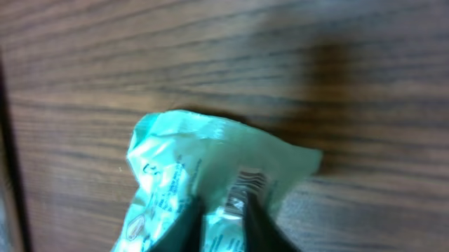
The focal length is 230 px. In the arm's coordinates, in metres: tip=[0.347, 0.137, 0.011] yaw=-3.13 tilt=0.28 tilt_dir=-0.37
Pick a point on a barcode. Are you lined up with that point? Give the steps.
Barcode: at (250, 184)
Where the gripper would land: (221, 208)
Gap right in the image: about 0.011 m
Gap up in the image: about 0.012 m
Image right, in the arm's axes = (cos(yaw), sin(yaw)) = (cos(-3.13), sin(-3.13)) = (-1.000, -0.012)
Image up, in the arm's axes = (-sin(yaw), cos(yaw)) = (0.012, -1.000)
Move = gap right * image right + gap up * image up = 0.011 * (-1.000, -0.012) + 0.012 * (0.012, -1.000) = (-0.011, -0.012) m
Goal = tip + move = (0.347, 0.137) + (-0.011, -0.012) = (0.336, 0.125) m
Length of the move = sqrt((-0.011)^2 + (-0.012)^2) = 0.016 m
Lined up (within 0.02 m)? 0.016 < 0.02, so yes
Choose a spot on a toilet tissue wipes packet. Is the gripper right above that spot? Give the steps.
Toilet tissue wipes packet: at (200, 155)
Where the gripper would land: (221, 208)
Gap right in the image: about -0.009 m
Gap up in the image: about 0.022 m
Image right, in the arm's axes = (cos(yaw), sin(yaw)) = (cos(-3.13), sin(-3.13)) = (-1.000, -0.012)
Image up, in the arm's axes = (-sin(yaw), cos(yaw)) = (0.012, -1.000)
Move = gap right * image right + gap up * image up = -0.009 * (-1.000, -0.012) + 0.022 * (0.012, -1.000) = (0.009, -0.022) m
Goal = tip + move = (0.347, 0.137) + (0.009, -0.022) = (0.356, 0.115) m
Length of the move = sqrt(0.009^2 + (-0.022)^2) = 0.024 m
Lined up (within 0.02 m)? 0.024 >= 0.02, so no
